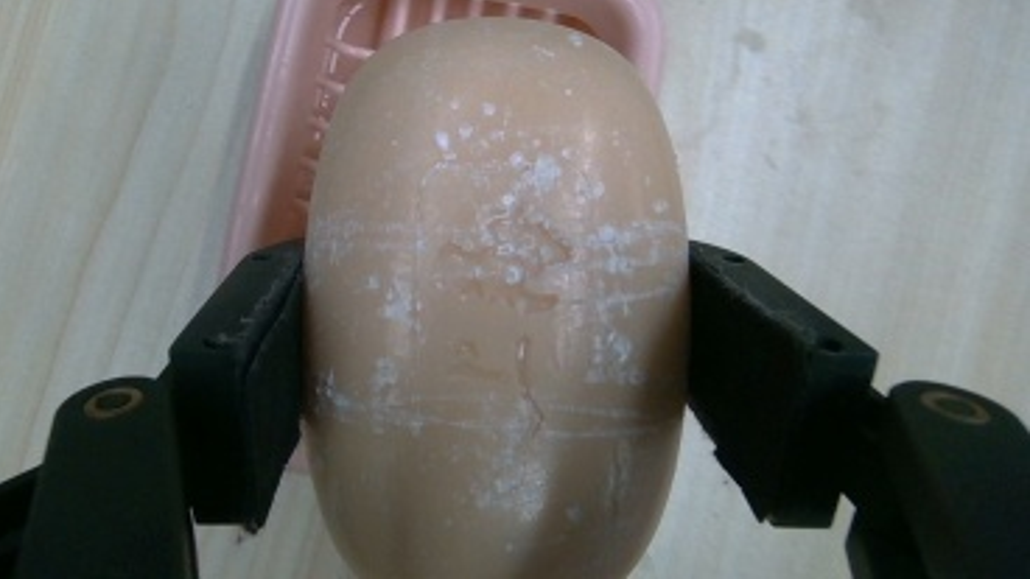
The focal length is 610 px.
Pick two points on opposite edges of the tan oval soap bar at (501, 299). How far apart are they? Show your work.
Actual span ≈ 5.2 cm
Edge pixels: (306, 299), (687, 299)
Span in the image = 687 - 306 = 381 px
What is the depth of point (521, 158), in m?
0.076
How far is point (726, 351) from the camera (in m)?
0.081
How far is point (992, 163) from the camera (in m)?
0.161
